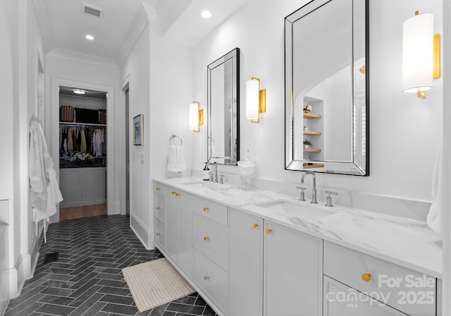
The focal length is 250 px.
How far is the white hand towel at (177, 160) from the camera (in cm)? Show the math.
Endpoints: (176, 145), (176, 172)
Physical span ≈ 35.5 cm
Span in the image = 172 - 145 = 27 px
Distance = focal length · physical span / span in the image = 250 · 35.5 / 27 = 328.7 cm
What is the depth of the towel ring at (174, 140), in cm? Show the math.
Endpoints: (169, 140), (182, 140)
Physical span ≈ 17.6 cm
Span in the image = 182 - 169 = 13 px
Distance = focal length · physical span / span in the image = 250 · 17.6 / 13 = 338.5 cm
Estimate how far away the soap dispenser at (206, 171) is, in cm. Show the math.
Endpoints: (206, 162), (206, 180)
Physical span ≈ 22.7 cm
Span in the image = 180 - 162 = 18 px
Distance = focal length · physical span / span in the image = 250 · 22.7 / 18 = 315.3 cm
